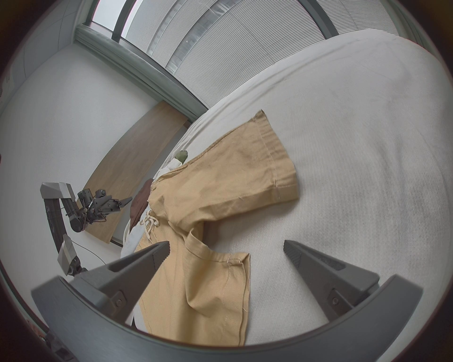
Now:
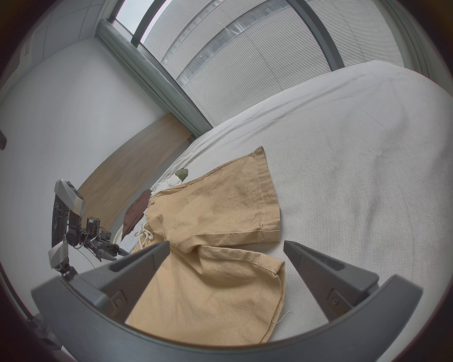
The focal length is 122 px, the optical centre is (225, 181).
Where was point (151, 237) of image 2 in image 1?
[156, 223]
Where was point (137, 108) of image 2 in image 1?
[128, 101]
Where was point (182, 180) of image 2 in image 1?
[182, 162]
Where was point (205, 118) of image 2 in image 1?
[200, 101]
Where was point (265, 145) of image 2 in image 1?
[266, 108]
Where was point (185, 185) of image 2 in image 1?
[186, 165]
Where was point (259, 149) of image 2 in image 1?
[259, 113]
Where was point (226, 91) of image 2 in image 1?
[218, 69]
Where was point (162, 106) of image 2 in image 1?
[154, 95]
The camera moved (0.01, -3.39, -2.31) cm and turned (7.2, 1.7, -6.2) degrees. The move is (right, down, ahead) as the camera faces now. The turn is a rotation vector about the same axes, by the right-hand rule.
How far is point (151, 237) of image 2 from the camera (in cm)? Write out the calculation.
Match in image 1: (156, 223)
Lens distortion: too large to triangulate
Depth by eye ≈ 33.4 cm
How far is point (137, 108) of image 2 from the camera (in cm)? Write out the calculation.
Match in image 1: (128, 101)
Lens distortion: too large to triangulate
Depth by eye ≈ 105.2 cm
